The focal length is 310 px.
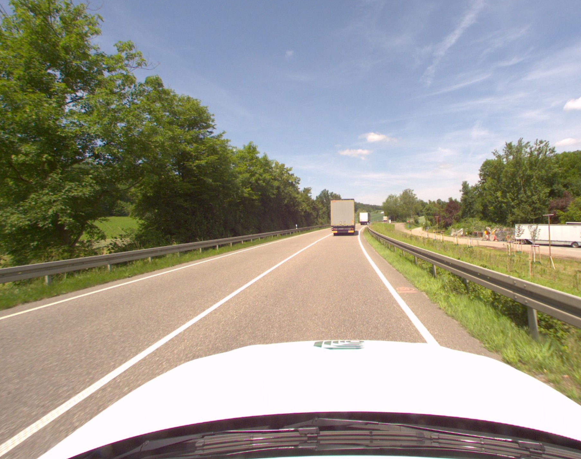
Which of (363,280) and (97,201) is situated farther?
(97,201)

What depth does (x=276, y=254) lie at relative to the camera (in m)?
15.5

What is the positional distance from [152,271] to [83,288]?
2.57 m

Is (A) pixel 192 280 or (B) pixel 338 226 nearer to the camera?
(A) pixel 192 280

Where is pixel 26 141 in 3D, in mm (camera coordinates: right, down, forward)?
(-10604, -3574, 14382)

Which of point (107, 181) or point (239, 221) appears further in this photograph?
point (239, 221)

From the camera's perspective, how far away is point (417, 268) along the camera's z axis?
8264 mm

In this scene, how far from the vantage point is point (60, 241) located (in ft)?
51.9

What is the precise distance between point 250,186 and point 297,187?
56.4 feet

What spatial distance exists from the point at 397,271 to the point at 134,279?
7.78 metres

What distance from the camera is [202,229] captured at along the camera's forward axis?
75.8 ft

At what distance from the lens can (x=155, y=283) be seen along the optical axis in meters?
8.92

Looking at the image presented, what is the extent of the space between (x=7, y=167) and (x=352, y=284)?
16490 mm

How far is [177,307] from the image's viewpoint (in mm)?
6197

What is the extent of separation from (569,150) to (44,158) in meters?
94.0

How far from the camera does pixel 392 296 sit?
19.6 feet

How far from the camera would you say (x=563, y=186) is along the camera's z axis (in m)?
52.5

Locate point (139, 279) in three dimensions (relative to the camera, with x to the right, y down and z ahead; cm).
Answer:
(-428, 142, 984)

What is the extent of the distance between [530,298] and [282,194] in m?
40.6

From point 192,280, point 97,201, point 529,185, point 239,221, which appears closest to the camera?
point 192,280

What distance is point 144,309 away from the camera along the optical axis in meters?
6.22

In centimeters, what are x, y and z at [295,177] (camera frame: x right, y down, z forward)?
(106, -809, 4936)

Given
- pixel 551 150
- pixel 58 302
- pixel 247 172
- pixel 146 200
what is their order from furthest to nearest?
pixel 551 150, pixel 247 172, pixel 146 200, pixel 58 302
